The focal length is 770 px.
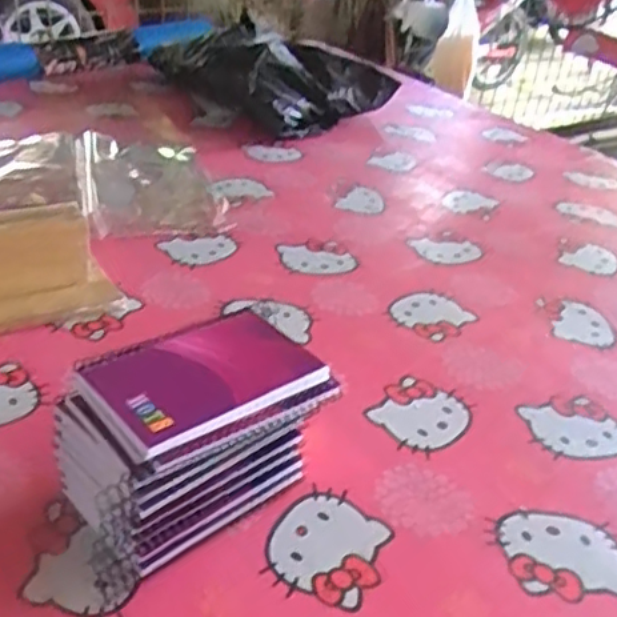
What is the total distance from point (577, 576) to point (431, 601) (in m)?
0.10

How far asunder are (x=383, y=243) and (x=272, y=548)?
1.527ft

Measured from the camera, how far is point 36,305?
67.4cm

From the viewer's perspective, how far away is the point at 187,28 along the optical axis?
153.2 cm

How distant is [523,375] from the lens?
66.8cm

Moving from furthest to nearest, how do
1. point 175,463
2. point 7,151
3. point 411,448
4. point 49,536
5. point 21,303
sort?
point 7,151 → point 21,303 → point 411,448 → point 49,536 → point 175,463

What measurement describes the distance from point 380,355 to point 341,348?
0.03 metres

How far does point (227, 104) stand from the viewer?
1.14 metres

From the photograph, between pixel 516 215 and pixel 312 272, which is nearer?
pixel 312 272

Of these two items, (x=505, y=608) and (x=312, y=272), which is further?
(x=312, y=272)

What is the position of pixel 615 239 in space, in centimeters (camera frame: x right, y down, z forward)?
(36.8, -8.3, 94.1)

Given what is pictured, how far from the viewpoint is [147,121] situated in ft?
3.73

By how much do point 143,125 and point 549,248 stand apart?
23.44 inches

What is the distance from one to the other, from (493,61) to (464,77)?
0.987 ft

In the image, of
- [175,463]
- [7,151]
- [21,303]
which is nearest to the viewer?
[175,463]

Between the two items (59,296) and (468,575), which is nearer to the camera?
(468,575)

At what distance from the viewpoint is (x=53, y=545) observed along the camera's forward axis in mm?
462

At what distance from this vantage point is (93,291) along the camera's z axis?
2.280ft

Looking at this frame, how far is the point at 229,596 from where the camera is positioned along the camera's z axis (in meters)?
0.45

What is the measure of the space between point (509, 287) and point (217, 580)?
47.5 centimetres

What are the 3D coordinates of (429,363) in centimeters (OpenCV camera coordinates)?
(10.4, 4.7, 66.8)

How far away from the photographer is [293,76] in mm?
1151

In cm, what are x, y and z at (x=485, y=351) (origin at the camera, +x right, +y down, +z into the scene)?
(15.8, 3.8, 69.4)
